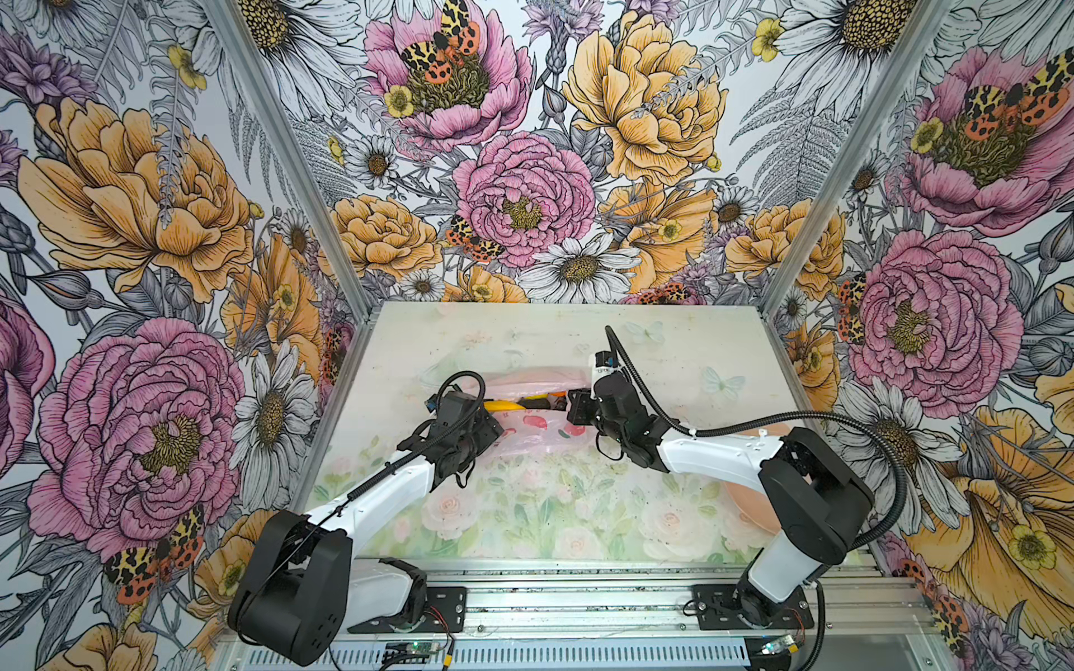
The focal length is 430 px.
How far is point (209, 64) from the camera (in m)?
0.710
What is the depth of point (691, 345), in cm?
116.5
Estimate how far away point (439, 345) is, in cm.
116.5
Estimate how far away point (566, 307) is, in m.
1.264
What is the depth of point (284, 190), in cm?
91.2
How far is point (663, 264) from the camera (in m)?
1.169
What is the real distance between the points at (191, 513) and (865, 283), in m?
1.322
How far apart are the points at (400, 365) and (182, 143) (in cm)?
60.1
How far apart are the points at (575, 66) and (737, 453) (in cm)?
74.7
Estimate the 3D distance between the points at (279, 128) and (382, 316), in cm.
52.2
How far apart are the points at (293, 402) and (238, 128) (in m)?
0.546
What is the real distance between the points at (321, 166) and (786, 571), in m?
1.157
